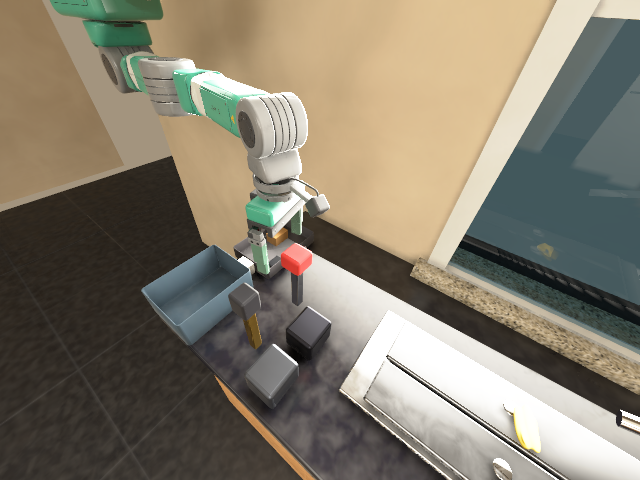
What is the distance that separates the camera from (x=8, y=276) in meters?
1.904

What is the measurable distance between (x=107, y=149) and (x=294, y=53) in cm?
332.3

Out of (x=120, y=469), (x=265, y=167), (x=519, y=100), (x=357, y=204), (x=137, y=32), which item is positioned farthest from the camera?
(x=120, y=469)

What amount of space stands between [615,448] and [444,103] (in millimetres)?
871

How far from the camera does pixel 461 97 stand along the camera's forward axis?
0.616m

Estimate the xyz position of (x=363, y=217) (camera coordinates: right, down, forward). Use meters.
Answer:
(0.171, -0.089, 1.000)

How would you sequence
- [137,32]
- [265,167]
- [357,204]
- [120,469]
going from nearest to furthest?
[265,167]
[137,32]
[357,204]
[120,469]

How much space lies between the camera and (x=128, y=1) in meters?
0.603

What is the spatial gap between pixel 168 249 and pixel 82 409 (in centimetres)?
118.5

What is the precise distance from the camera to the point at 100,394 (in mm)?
1377

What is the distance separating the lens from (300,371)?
66.7cm

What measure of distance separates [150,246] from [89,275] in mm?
448

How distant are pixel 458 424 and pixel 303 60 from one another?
1.080m

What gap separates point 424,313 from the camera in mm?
817

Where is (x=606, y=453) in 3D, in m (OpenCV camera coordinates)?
(0.618, 0.461, 0.548)

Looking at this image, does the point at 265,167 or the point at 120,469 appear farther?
the point at 120,469

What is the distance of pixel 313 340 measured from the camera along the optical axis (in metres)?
0.649

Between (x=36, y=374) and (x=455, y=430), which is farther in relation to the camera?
(x=36, y=374)

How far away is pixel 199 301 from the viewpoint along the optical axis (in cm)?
80.3

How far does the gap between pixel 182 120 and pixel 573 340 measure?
1.909 meters

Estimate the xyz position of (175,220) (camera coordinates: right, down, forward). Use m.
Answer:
(-1.412, -0.191, 2.484)

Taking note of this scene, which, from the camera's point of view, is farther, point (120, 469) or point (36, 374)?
point (36, 374)

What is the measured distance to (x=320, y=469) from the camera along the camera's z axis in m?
0.528
